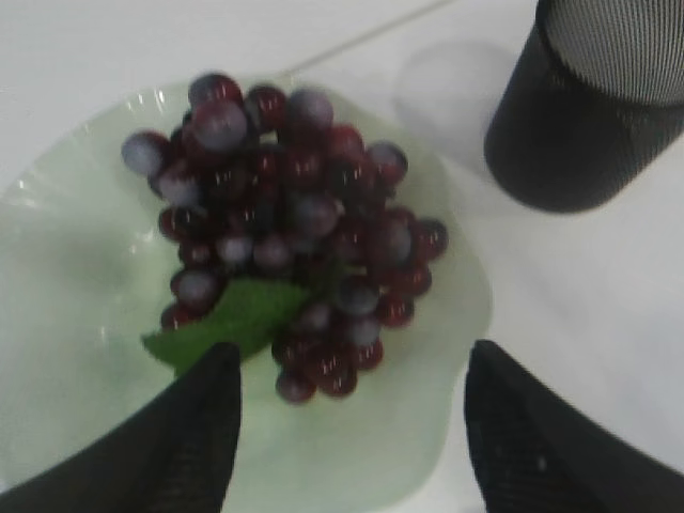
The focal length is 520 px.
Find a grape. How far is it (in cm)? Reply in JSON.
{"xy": [145, 150], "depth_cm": 19.8}
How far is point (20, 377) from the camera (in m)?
0.217
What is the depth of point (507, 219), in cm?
27.8
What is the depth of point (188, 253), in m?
0.232
